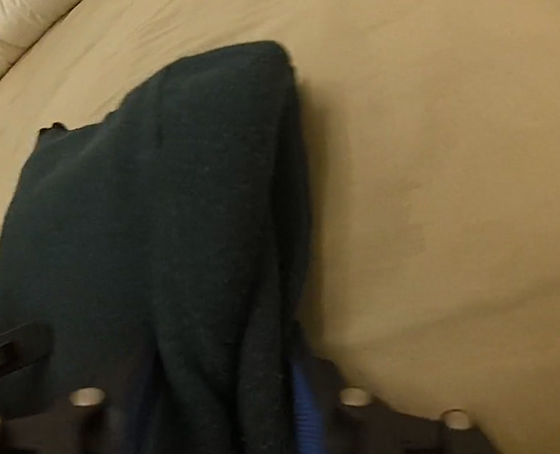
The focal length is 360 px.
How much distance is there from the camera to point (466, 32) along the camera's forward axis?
0.467ft

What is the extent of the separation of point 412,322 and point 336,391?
0.035m

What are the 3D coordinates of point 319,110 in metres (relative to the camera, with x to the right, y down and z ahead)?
(0.019, -0.053, 0.159)

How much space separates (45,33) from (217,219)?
4.231ft

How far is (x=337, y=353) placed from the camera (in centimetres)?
10.5

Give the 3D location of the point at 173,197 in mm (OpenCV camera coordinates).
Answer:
(-36, -10, 117)

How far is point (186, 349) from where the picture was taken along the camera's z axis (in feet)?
0.326

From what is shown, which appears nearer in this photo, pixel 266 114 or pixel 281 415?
pixel 281 415

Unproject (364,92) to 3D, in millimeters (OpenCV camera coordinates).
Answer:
(40, -60, 152)

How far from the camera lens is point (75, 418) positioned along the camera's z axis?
0.189 feet

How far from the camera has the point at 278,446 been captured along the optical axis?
85 mm

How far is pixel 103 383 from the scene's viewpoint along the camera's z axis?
74 mm

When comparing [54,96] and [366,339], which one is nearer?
[366,339]

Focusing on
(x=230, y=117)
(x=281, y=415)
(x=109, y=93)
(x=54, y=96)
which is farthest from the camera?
(x=54, y=96)

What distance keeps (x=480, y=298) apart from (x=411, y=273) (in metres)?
0.024

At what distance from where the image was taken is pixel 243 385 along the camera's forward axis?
0.309 ft

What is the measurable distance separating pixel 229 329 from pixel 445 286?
0.066 meters

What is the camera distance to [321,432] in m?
0.066

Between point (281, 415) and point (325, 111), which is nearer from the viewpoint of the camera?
point (281, 415)

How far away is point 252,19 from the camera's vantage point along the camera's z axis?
0.243 metres

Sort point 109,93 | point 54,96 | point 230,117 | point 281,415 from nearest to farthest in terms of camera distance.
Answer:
point 281,415 → point 230,117 → point 109,93 → point 54,96

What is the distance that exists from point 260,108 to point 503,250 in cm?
9.5

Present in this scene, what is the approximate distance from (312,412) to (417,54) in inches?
6.15
